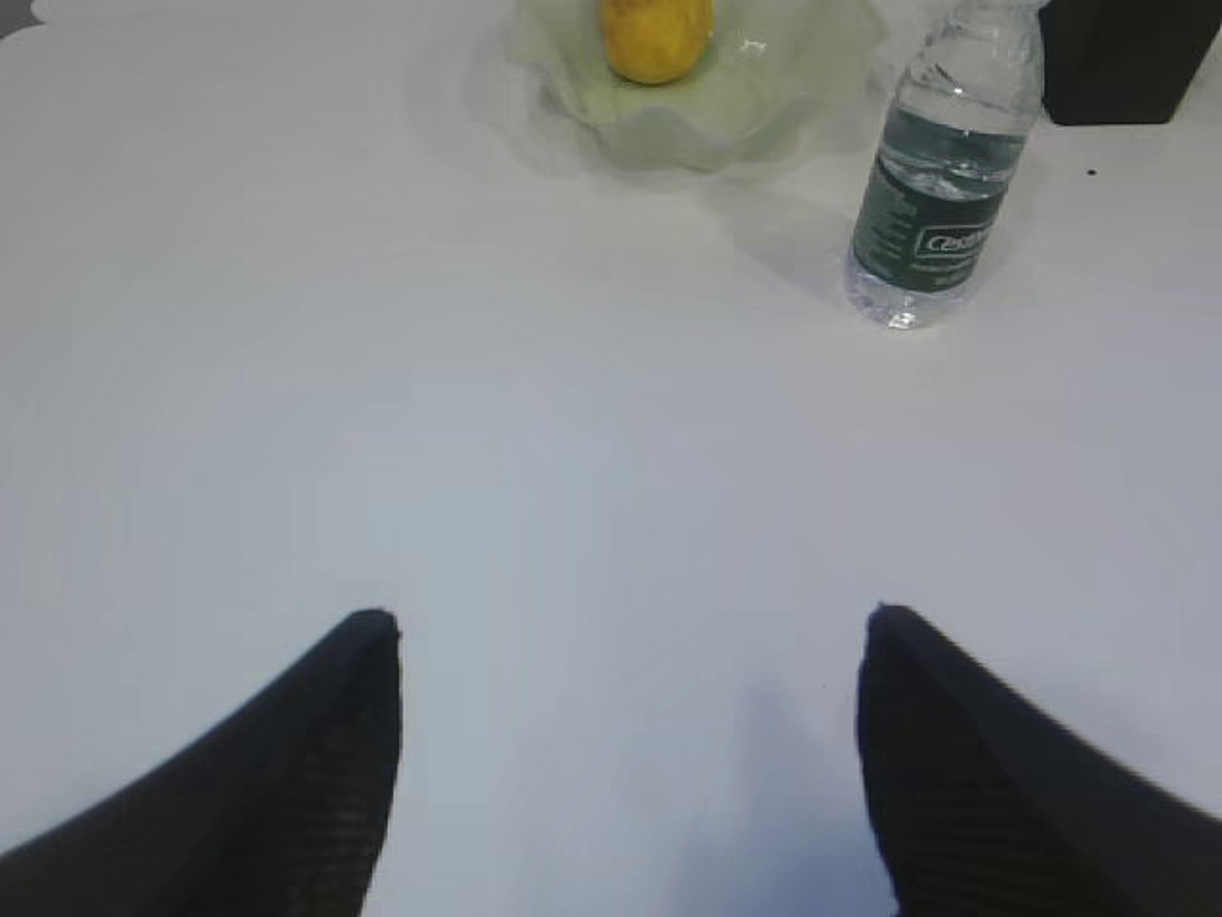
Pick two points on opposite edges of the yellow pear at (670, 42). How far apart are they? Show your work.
Real size ~ 6.3 cm
Endpoints: (604, 42), (707, 42)
Apparent size = 707 - 604 = 103 px
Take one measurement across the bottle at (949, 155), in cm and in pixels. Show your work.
Real size ~ 5.6 cm
Endpoints: (884, 130), (1009, 179)
Apparent size = sqrt((1009 - 884)**2 + (179 - 130)**2) = 134 px
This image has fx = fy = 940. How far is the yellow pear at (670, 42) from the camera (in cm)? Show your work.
Distance = focal length * real size / apparent size = 940 * 6.3 / 103 = 57.5 cm
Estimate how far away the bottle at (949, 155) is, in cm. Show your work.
Distance = focal length * real size / apparent size = 940 * 5.6 / 134 = 39.3 cm
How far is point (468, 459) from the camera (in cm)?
41.1
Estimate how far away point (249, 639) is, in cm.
35.9
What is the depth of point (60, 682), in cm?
34.8
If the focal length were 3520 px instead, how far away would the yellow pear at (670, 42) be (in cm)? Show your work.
Distance = focal length * real size / apparent size = 3520 * 6.3 / 103 = 215.3 cm
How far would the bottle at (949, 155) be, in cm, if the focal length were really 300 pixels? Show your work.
Distance = focal length * real size / apparent size = 300 * 5.6 / 134 = 12.5 cm
